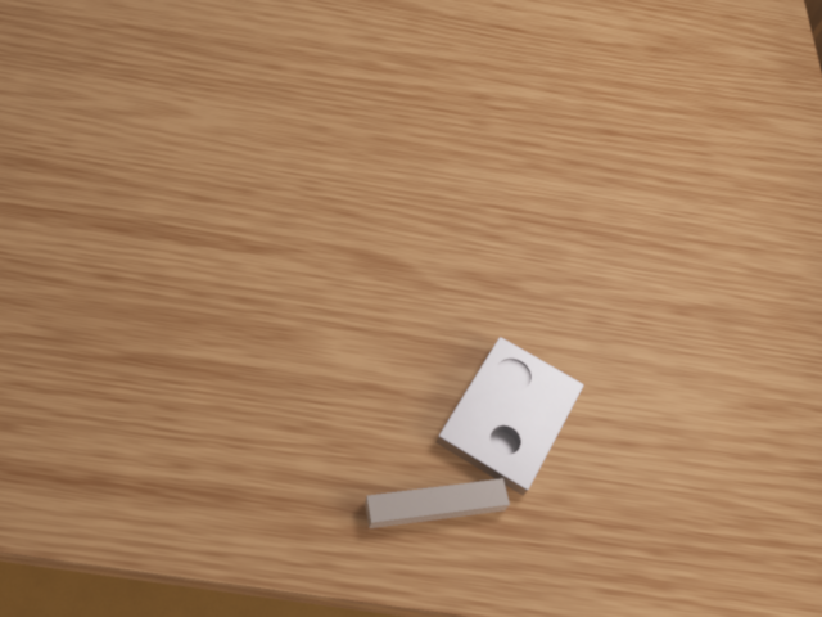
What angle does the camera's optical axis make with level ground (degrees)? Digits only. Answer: 57
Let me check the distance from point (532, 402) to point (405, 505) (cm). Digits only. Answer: 19
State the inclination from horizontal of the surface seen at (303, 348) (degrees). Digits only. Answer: 0
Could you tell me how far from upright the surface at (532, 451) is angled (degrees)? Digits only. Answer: 90
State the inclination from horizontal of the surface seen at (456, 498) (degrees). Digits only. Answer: 0
